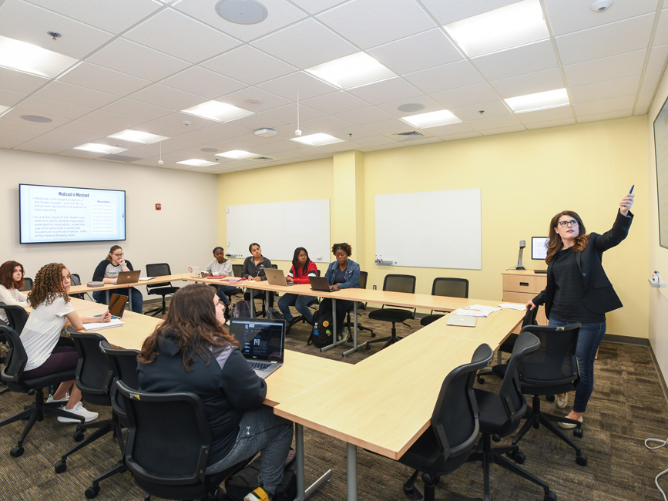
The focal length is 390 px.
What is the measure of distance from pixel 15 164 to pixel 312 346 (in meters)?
5.87

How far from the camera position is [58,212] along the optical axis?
7.00 meters

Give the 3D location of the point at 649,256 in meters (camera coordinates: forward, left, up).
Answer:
(4.70, -3.87, -0.07)

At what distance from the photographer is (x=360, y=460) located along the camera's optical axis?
2.53 meters

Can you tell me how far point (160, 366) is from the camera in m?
1.65

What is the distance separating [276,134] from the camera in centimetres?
574

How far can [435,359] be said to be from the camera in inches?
91.6

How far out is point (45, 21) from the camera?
2.67m

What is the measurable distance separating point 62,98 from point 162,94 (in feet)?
3.49

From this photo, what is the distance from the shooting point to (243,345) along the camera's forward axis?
238 centimetres

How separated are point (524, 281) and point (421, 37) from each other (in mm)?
3311

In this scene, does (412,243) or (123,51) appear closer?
(123,51)

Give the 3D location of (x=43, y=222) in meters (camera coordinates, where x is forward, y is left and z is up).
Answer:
(6.85, 5.07, 0.49)

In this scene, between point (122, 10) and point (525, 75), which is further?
point (525, 75)

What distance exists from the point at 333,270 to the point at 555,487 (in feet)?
11.6

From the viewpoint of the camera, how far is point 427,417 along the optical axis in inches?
63.6

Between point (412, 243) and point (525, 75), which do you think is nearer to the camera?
point (525, 75)

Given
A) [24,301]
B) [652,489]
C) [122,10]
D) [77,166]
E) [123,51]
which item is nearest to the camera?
[652,489]

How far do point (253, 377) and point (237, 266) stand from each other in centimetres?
583

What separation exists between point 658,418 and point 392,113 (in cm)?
393

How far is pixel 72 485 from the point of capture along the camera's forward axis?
2345mm

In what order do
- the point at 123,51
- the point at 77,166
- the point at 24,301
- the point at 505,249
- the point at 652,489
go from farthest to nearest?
1. the point at 77,166
2. the point at 505,249
3. the point at 24,301
4. the point at 123,51
5. the point at 652,489

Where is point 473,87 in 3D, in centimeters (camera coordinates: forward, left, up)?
(390, -141, 165)
